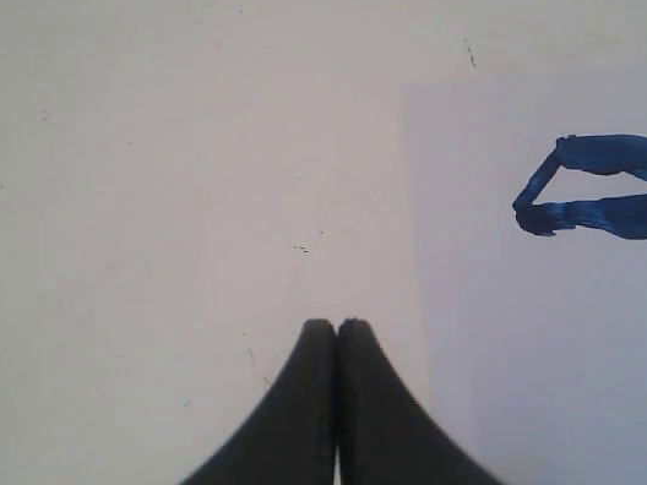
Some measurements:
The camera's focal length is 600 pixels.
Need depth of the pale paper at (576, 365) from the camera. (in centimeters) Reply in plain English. The camera is separated from the pale paper at (576, 365) by 26.8 cm.
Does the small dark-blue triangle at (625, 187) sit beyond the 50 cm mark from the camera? No
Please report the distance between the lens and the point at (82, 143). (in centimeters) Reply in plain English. The distance between the lens and the point at (82, 143) is 43.2 cm.
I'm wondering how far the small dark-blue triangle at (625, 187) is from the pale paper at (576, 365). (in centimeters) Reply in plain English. The 3D distance between the pale paper at (576, 365) and the small dark-blue triangle at (625, 187) comes to 12.9 cm.
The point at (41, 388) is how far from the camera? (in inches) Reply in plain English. The camera sees the point at (41, 388) at a depth of 11.3 in.
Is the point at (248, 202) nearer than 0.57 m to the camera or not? Yes
